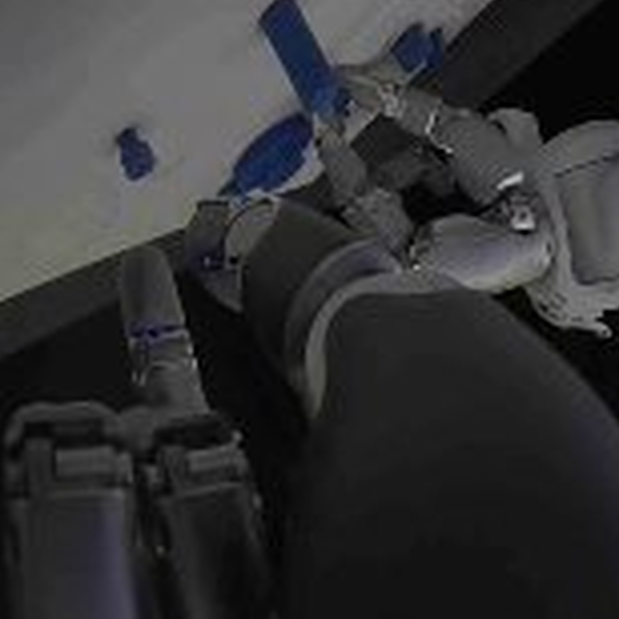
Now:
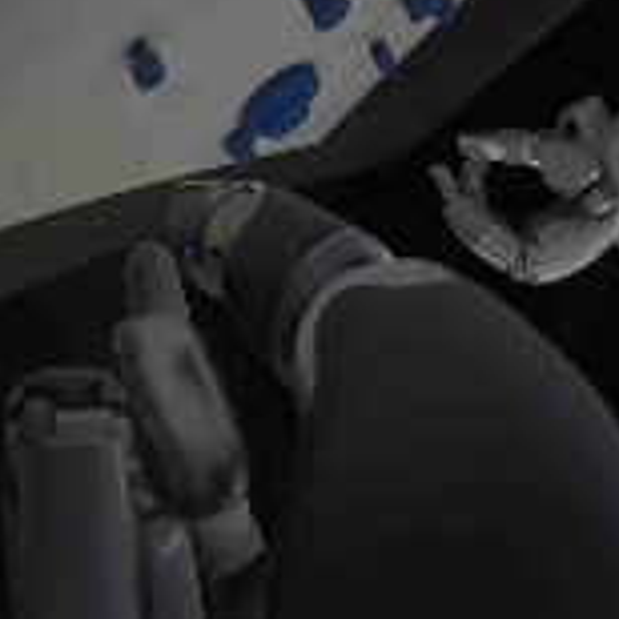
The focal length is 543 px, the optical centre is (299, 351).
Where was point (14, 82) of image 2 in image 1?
[2, 185]
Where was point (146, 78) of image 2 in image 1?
[137, 167]
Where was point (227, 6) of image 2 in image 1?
[215, 85]
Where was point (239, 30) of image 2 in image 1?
[228, 102]
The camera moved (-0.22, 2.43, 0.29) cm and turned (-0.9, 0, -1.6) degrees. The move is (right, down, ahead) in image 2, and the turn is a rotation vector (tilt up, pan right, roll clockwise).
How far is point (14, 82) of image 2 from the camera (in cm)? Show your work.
Match in image 1: (2, 185)
Lens distortion: too large to triangulate
Estimated depth: about 16.9 cm
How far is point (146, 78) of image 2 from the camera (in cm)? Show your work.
Match in image 1: (137, 167)
Lens distortion: too large to triangulate
Estimated depth: about 20.2 cm
